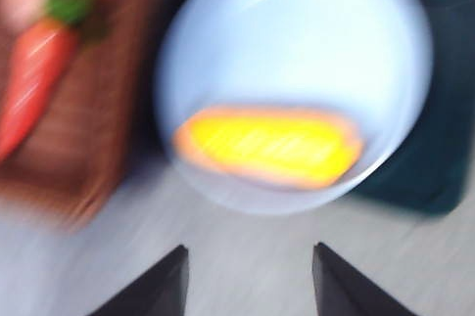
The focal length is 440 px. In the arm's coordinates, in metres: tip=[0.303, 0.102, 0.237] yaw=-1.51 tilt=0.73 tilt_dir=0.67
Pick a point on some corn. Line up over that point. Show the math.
Corn: at (266, 147)
Going straight down, the gripper lands at: (388, 252)
Gap right in the image ~ -0.068 m
Gap up in the image ~ 0.070 m
Image right, in the arm's axes = (cos(yaw), sin(yaw)) = (cos(-1.51), sin(-1.51)) = (0.061, -0.998)
Image up, in the arm's axes = (-sin(yaw), cos(yaw)) = (0.998, 0.061)
Move = gap right * image right + gap up * image up = -0.068 * (0.061, -0.998) + 0.070 * (0.998, 0.061) = (0.066, 0.072) m
New position = tip + move = (0.303, 0.102) + (0.066, 0.072) = (0.369, 0.174) m
Length of the move = sqrt(0.066**2 + 0.072**2) = 0.098 m
Lined up already (within 0.02 m)? 0.098 >= 0.02, so no
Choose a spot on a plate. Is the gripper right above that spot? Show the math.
Plate: at (302, 27)
Going straight down, the gripper lands at: (388, 252)
Gap right in the image ~ -0.052 m
Gap up in the image ~ 0.170 m
Image right, in the arm's axes = (cos(yaw), sin(yaw)) = (cos(-1.51), sin(-1.51)) = (0.061, -0.998)
Image up, in the arm's axes = (-sin(yaw), cos(yaw)) = (0.998, 0.061)
Move = gap right * image right + gap up * image up = -0.052 * (0.061, -0.998) + 0.170 * (0.998, 0.061) = (0.166, 0.062) m
New position = tip + move = (0.303, 0.102) + (0.166, 0.062) = (0.469, 0.164) m
Length of the move = sqrt(0.166**2 + 0.062**2) = 0.177 m
Lined up (within 0.02 m)? 0.177 >= 0.02, so no
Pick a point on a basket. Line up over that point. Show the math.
Basket: at (55, 163)
Going straight down, the gripper lands at: (388, 252)
Gap right in the image ~ -0.297 m
Gap up in the image ~ 0.078 m
Image right, in the arm's axes = (cos(yaw), sin(yaw)) = (cos(-1.51), sin(-1.51)) = (0.061, -0.998)
Image up, in the arm's axes = (-sin(yaw), cos(yaw)) = (0.998, 0.061)
Move = gap right * image right + gap up * image up = -0.297 * (0.061, -0.998) + 0.078 * (0.998, 0.061) = (0.060, 0.301) m
New position = tip + move = (0.303, 0.102) + (0.060, 0.301) = (0.363, 0.403) m
Length of the move = sqrt(0.060**2 + 0.301**2) = 0.307 m
Lined up already (within 0.02 m)? 0.307 >= 0.02, so no
